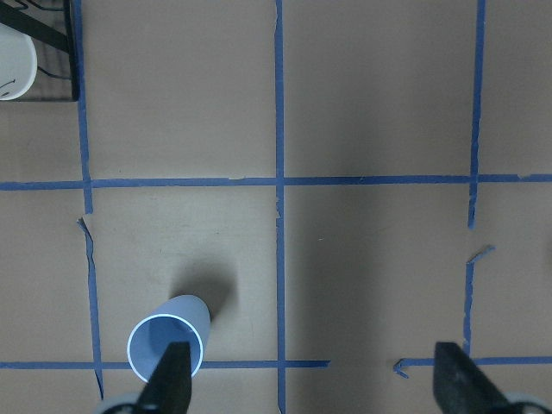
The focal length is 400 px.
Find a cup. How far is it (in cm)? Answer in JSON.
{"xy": [158, 329], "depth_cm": 47.7}
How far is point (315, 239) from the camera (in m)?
0.506
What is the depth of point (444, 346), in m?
0.139
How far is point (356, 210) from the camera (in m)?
0.502
